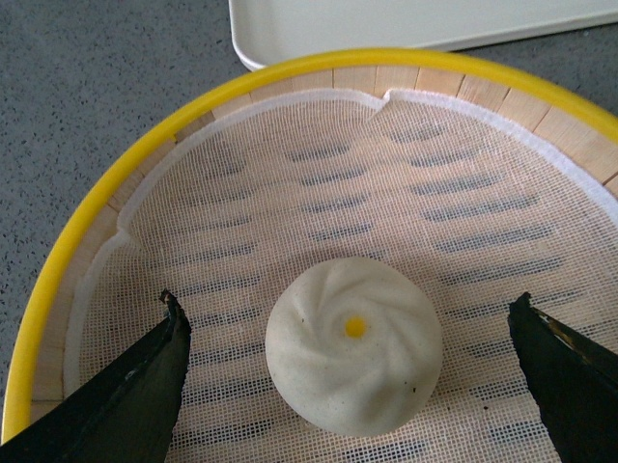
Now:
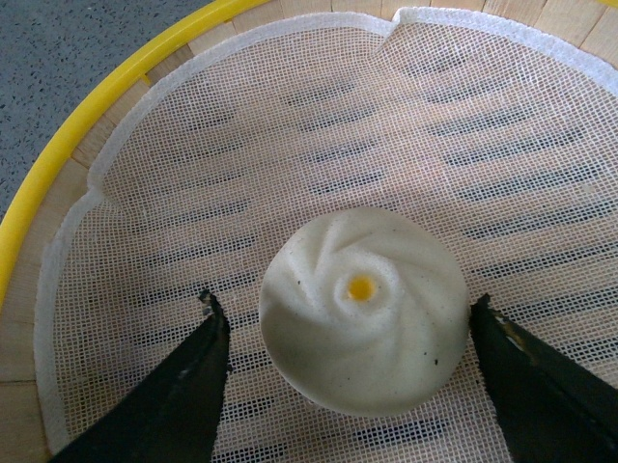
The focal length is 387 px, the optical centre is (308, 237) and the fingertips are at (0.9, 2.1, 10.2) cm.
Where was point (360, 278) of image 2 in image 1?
[354, 319]
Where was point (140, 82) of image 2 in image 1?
[169, 141]
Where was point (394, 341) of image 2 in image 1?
[381, 372]
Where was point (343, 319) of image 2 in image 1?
[339, 353]
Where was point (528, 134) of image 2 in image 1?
[494, 197]
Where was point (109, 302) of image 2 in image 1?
[128, 330]
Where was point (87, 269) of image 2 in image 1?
[110, 300]
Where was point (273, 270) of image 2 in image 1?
[280, 309]
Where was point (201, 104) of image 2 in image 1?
[217, 158]
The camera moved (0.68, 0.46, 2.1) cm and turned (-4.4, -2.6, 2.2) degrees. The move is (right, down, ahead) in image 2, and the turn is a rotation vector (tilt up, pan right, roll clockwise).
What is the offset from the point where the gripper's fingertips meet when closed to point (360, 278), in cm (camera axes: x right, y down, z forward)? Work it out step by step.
In image 1: (354, 319)
Lens distortion: small
Corrected for the turn = (354, 319) rotated by (4.4, 2.6, -2.2) degrees = (374, 287)
Parallax in x = 374 - 360 = 14 px
Pixels from centre = 374 - 308 = 66 px
Depth = (focal length * move right - pixels from centre * move ahead) / parallax = (387 * 0.68 - 66 * 2.1) / 14 = (263.16 - 138.6) / 14 = 124.56 / 14 = 8.9 cm
Right of the camera = (x - centre x) * depth / focal length = (360 - 308) * 8.9 / 387 = 1.2 cm
Down from the camera = (y - centre y) * depth / focal length = (278 - 237) * 8.9 / 387 = 0.9 cm
Offset = (right, down, depth) - fingertips = (1.2, 0.9, 8.9) - (0.9, 2.1, 10.2) = (0.3, -1.2, -1.3) cm
Is that point where the fingertips would close? maybe
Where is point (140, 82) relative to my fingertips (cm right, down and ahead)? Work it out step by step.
In image 1: (169, 141)
Lens distortion: small
Corrected for the turn = (169, 141) rotated by (4.4, 2.6, -2.2) degrees = (182, 116)
Parallax in x = 182 - 140 = 42 px
Pixels from centre = 182 - 308 = -126 px
Depth = (focal length * move right - pixels from centre * move ahead) / parallax = (387 * 0.68 - (-126) * 2.1) / 42 = (263.16 - (-264.6)) / 42 = 527.76 / 42 = 12.6 cm
Right of the camera = (x - centre x) * depth / focal length = (140 - 308) * 12.6 / 387 = -5.5 cm
Down from the camera = (y - centre y) * depth / focal length = (82 - 237) * 12.6 / 387 = -5.0 cm
Offset = (right, down, depth) - fingertips = (-5.5, -5.0, 12.6) - (0.9, 2.1, 10.2) = (-6.4, -7.1, 2.4) cm
Is that point where the fingertips would close? no
